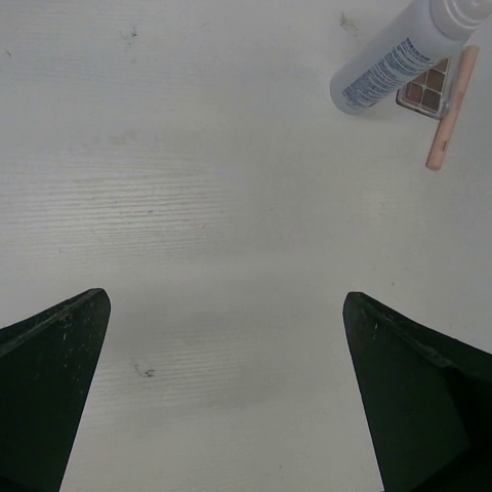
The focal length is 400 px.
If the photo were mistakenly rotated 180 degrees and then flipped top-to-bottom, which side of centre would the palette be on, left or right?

left

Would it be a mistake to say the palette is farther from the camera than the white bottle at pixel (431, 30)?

no

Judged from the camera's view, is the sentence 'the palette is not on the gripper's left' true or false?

true

